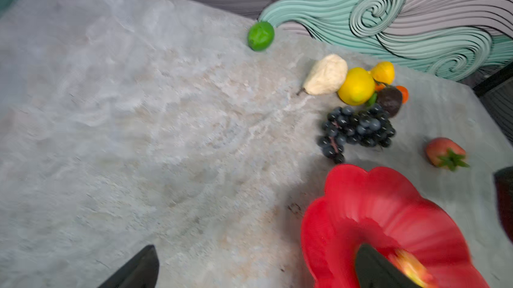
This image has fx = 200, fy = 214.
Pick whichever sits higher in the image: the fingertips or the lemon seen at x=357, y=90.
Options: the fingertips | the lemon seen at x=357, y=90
the lemon seen at x=357, y=90

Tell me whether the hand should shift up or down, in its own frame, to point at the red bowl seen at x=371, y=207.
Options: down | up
down

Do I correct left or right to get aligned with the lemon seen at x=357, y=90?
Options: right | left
right

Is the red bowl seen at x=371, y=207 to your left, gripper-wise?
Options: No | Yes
No

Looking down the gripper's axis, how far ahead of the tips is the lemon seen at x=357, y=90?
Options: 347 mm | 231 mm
347 mm

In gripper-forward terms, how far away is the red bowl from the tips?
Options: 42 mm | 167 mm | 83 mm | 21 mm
167 mm

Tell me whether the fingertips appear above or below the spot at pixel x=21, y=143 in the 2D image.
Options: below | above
below

